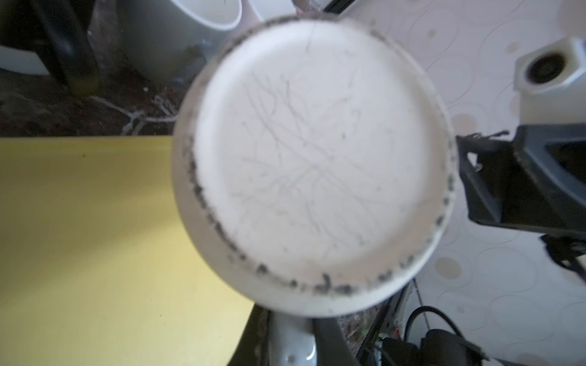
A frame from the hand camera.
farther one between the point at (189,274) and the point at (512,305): point at (512,305)
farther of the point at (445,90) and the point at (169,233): point at (445,90)
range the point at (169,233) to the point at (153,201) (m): 0.030
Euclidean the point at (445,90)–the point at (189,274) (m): 0.638
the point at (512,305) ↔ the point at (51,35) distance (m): 0.825
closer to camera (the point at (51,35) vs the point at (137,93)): point at (51,35)
